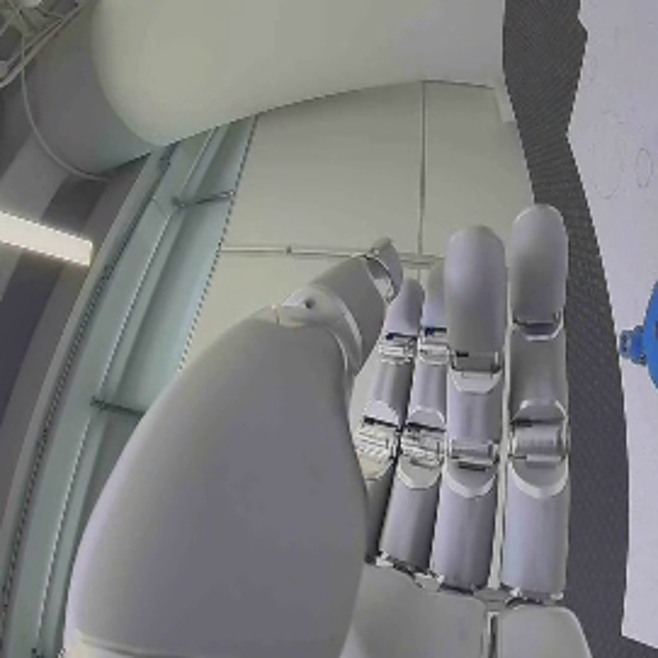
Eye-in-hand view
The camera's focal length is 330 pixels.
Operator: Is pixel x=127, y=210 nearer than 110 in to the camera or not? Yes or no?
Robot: Yes
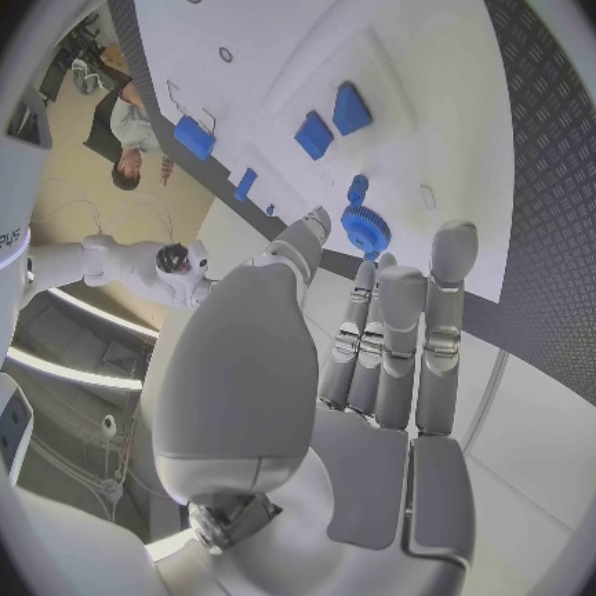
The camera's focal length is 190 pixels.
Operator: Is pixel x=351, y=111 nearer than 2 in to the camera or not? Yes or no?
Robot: No
